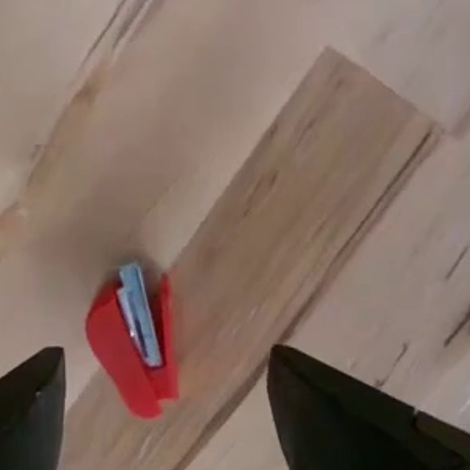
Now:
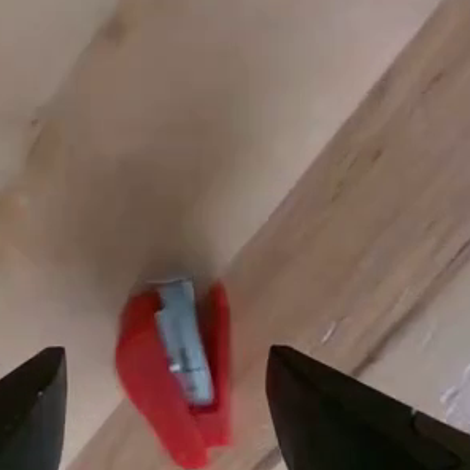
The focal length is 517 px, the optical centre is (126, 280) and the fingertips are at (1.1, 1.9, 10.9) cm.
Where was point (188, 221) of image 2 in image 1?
[143, 226]
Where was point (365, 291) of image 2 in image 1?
[278, 279]
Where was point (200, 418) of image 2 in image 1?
[152, 375]
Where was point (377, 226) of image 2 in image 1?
[280, 230]
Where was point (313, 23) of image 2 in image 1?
[222, 87]
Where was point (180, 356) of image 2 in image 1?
[135, 324]
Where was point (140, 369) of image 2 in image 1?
[104, 335]
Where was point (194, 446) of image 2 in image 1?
[148, 399]
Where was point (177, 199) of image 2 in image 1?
[134, 209]
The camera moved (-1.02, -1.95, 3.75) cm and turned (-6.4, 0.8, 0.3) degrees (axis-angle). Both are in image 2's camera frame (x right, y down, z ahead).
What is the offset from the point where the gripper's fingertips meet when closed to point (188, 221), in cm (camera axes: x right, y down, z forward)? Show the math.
Same point in image 1: (143, 226)
Lens distortion: small
Corrected for the turn = (143, 226) rotated by (6.4, -0.8, -0.3) degrees = (136, 167)
Disparity in y = 167 - 221 = -54 px
Pixels from centre = 167 - 280 = -113 px
Depth = (focal length * move down - pixels from centre * move ahead) / disparity = (517 * (-1.95) - (-113) * 3.75) / (-54) = (-1008.15 - (-423.75)) / (-54) = -584.4 / (-54) = 10.8 cm
Right of the camera = (x - centre x) * depth / focal length = (188 - 126) * 10.8 / 517 = 1.3 cm
Down from the camera = (y - centre y) * depth / focal length = (221 - 280) * 10.8 / 517 = -1.2 cm
From the fingertips = (right, down, depth) - fingertips = (1.3, -1.2, 10.8) - (1.1, 1.9, 10.9) = (0.2, -3.1, -0.1) cm
Between the fingers? no
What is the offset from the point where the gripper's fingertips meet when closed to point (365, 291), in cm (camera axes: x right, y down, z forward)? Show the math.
Same point in image 1: (278, 279)
Lens distortion: small
Corrected for the turn = (278, 279) rotated by (6.4, -0.8, -0.3) degrees = (271, 220)
Disparity in x = 271 - 365 = -94 px
Pixels from centre = 271 - 126 = 145 px
Depth = (focal length * move right - pixels from centre * move ahead) / disparity = (517 * (-1.02) - 145 * 3.75) / (-94) = (-527.34 - 543.75) / (-94) = -1071.09 / (-94) = 11.4 cm
Right of the camera = (x - centre x) * depth / focal length = (365 - 126) * 11.4 / 517 = 5.3 cm
Down from the camera = (y - centre y) * depth / focal length = (291 - 280) * 11.4 / 517 = 0.2 cm
From the fingertips = (right, down, depth) - fingertips = (5.3, 0.2, 11.4) - (1.1, 1.9, 10.9) = (4.2, -1.7, 0.5) cm
Between the fingers? maybe
